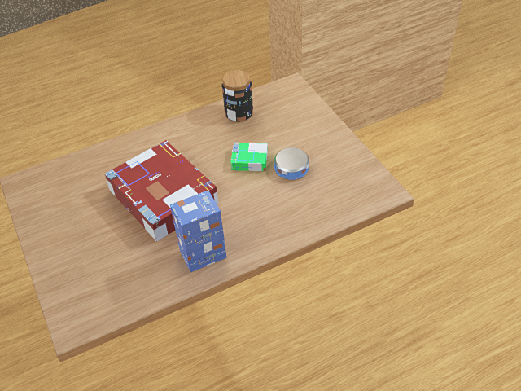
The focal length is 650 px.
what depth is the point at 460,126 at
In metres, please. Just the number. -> 2.91
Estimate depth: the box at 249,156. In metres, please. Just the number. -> 1.60
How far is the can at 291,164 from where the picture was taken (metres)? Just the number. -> 1.57
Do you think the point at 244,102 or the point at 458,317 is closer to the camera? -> point at 244,102
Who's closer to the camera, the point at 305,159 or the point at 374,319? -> point at 305,159
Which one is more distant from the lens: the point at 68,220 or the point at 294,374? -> point at 294,374
